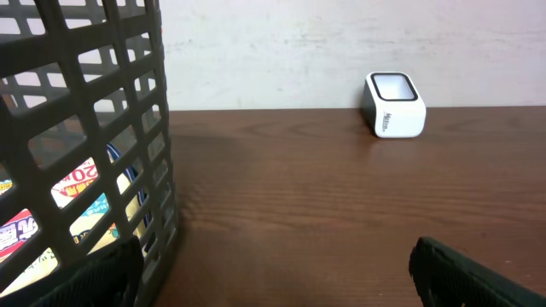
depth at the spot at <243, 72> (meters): 0.556
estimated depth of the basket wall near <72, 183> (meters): 0.243
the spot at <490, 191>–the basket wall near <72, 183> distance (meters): 0.483
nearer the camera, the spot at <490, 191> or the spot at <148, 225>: spot at <148, 225>
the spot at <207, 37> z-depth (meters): 0.522
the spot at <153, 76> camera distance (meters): 0.189
